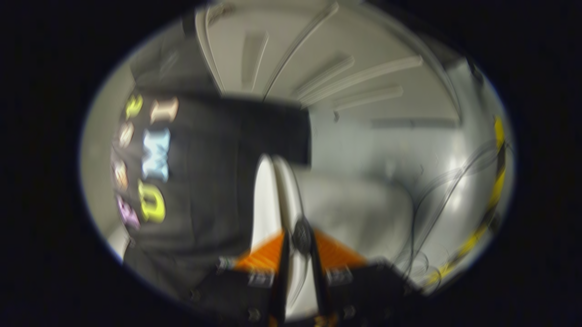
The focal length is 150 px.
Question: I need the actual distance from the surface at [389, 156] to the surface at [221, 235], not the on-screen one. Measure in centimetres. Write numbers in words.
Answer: one hundred nineteen centimetres

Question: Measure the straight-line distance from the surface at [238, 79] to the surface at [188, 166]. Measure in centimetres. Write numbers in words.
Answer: eighty-nine centimetres

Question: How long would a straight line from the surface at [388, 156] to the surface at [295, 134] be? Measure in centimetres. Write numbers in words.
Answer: eighty centimetres

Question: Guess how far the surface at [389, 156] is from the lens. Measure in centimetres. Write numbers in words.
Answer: fifty-one centimetres

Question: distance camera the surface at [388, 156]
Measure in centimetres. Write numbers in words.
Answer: fifty-two centimetres

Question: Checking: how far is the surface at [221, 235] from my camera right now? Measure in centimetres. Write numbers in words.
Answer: ninety-one centimetres

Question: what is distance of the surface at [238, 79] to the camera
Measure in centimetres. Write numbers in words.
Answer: twenty-five centimetres

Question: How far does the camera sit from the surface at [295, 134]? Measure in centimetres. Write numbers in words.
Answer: one hundred seventeen centimetres

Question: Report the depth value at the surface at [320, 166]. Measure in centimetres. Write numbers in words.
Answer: one hundred one centimetres

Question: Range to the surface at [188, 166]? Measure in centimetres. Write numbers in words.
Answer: eighty-four centimetres

